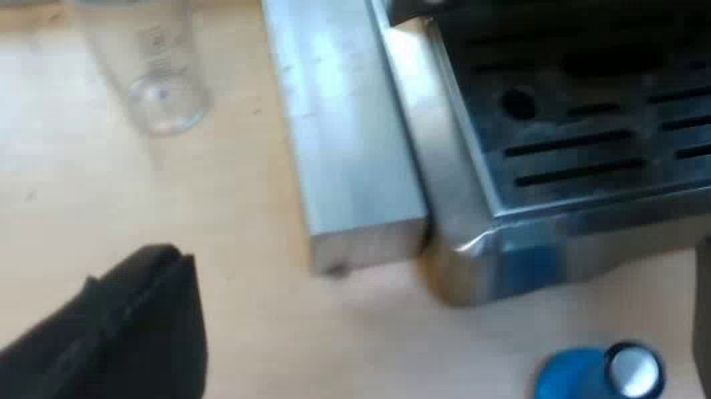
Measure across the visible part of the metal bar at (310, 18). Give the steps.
Physical size ≈ 5.1 cm
Edges: (266, 27), (368, 7)
Size in pixels = √((368 − 266)² + (27 − 7)²) = 104 px
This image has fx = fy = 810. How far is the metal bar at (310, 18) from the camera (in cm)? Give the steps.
Depth = focal length × physical size ÷ size in pixels = 810 × 5.1 ÷ 104 = 39.7 cm
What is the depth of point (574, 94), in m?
0.384
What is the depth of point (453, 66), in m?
0.383
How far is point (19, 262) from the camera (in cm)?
36.8
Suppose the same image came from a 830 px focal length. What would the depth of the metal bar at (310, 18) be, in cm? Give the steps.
Depth = focal length × physical size ÷ size in pixels = 830 × 5.1 ÷ 104 = 40.7 cm
